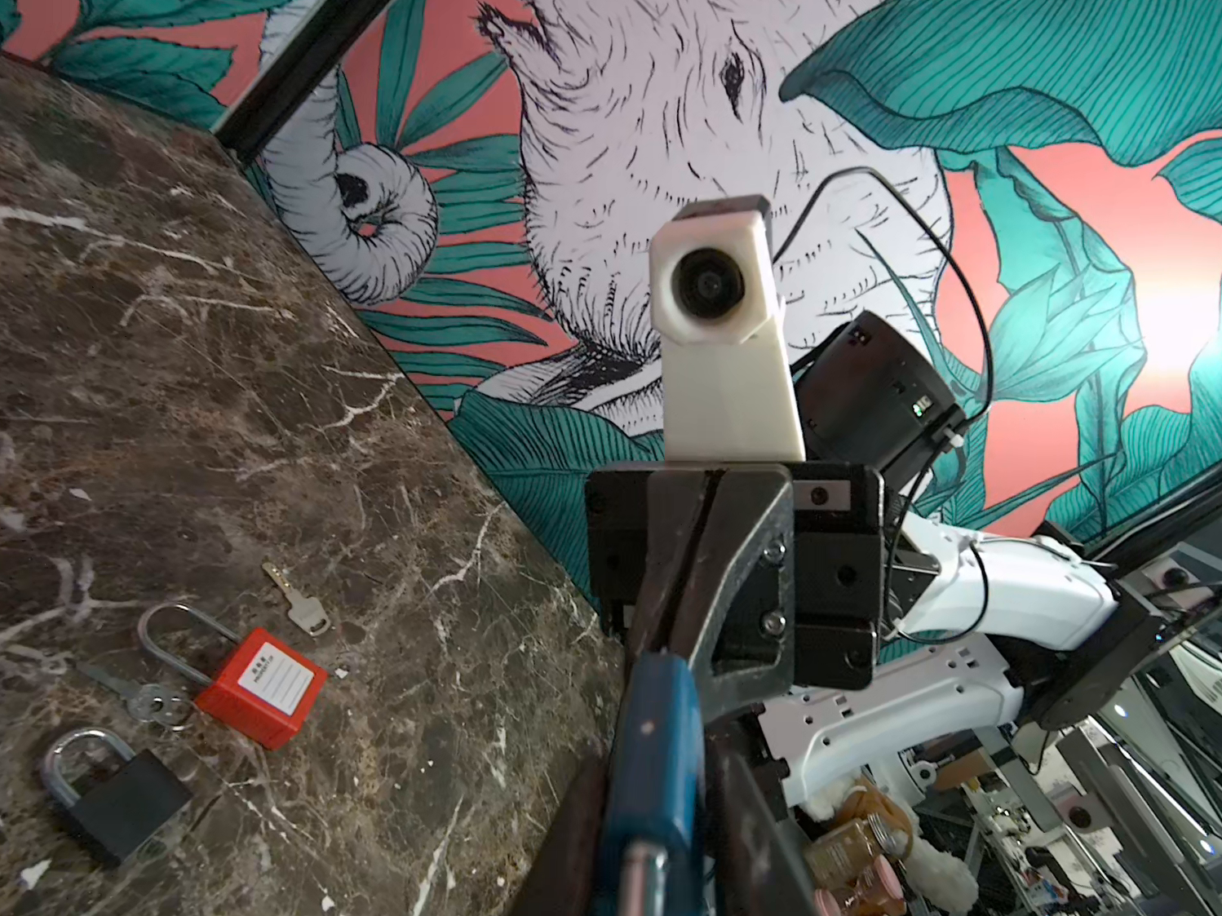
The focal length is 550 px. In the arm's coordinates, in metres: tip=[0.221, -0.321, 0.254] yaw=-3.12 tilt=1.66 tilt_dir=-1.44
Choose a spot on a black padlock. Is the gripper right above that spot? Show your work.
Black padlock: at (113, 818)
Spot straight below the gripper: below the picture
Error right in the picture ≈ -0.051 m
Error up in the picture ≈ 0.091 m
Picture right, in the arm's axes = (cos(yaw), sin(yaw)) = (cos(-3.12), sin(-3.12)) = (-1.000, -0.022)
Picture up, in the arm's axes = (-sin(yaw), cos(yaw)) = (0.022, -1.000)
Move = error right × picture right + error up × picture up = -0.051 × (-1.000, -0.022) + 0.091 × (0.022, -1.000) = (0.053, -0.090) m
New position = tip + move = (0.221, -0.321) + (0.053, -0.090) = (0.274, -0.411) m
Distance to move = √(0.053² + (-0.090)²) = 0.104 m
Lined up (within 0.02 m)? 0.104 ≥ 0.02, so no
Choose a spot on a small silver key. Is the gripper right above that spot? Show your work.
Small silver key: at (309, 617)
Spot straight below the gripper: below the picture
Error right in the picture ≈ -0.051 m
Error up in the picture ≈ 0.228 m
Picture right, in the arm's axes = (cos(yaw), sin(yaw)) = (cos(-3.12), sin(-3.12)) = (-1.000, -0.022)
Picture up, in the arm's axes = (-sin(yaw), cos(yaw)) = (0.022, -1.000)
Move = error right × picture right + error up × picture up = -0.051 × (-1.000, -0.022) + 0.228 × (0.022, -1.000) = (0.056, -0.227) m
New position = tip + move = (0.221, -0.321) + (0.056, -0.227) = (0.277, -0.548) m
Distance to move = √(0.056² + (-0.227)²) = 0.234 m
Lined up (within 0.02 m)? 0.234 ≥ 0.02, so no
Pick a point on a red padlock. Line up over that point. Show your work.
Red padlock: at (260, 696)
Spot straight below the gripper: below the picture
Error right in the picture ≈ -0.043 m
Error up in the picture ≈ 0.156 m
Picture right, in the arm's axes = (cos(yaw), sin(yaw)) = (cos(-3.12), sin(-3.12)) = (-1.000, -0.022)
Picture up, in the arm's axes = (-sin(yaw), cos(yaw)) = (0.022, -1.000)
Move = error right × picture right + error up × picture up = -0.043 × (-1.000, -0.022) + 0.156 × (0.022, -1.000) = (0.046, -0.155) m
New position = tip + move = (0.221, -0.321) + (0.046, -0.155) = (0.267, -0.476) m
Distance to move = √(0.046² + (-0.155)²) = 0.162 m
Lined up before the move (within 0.02 m)? 0.162 ≥ 0.02, so no
